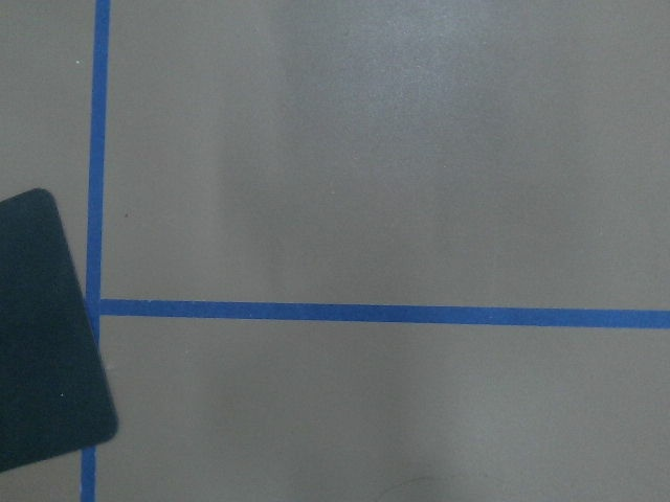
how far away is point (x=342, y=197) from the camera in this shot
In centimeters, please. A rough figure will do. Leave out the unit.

29

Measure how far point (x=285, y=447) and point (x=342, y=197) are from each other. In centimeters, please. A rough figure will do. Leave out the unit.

15

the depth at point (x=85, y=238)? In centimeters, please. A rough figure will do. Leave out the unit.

30

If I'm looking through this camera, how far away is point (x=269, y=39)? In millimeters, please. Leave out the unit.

293

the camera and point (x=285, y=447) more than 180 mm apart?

Yes.

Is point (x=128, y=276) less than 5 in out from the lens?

No.

